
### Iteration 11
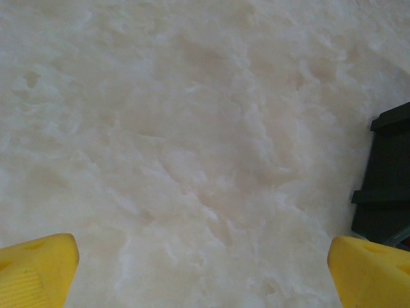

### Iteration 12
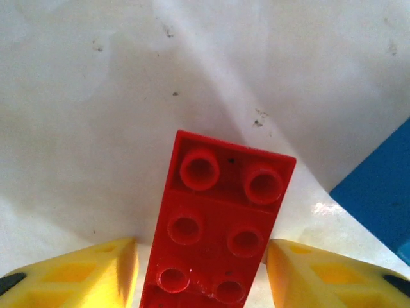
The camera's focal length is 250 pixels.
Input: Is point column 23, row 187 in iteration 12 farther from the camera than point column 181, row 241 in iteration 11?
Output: no
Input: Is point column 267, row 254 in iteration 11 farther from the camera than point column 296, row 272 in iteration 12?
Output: yes
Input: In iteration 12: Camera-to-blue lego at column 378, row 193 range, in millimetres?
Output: 71 mm
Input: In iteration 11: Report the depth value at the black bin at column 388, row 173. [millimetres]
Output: 235 mm
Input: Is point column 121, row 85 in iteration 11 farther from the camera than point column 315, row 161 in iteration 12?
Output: yes
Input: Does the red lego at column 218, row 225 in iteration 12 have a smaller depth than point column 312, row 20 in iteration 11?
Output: yes
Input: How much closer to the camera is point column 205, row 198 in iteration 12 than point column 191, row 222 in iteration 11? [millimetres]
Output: 140 mm
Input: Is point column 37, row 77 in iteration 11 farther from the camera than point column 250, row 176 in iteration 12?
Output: yes
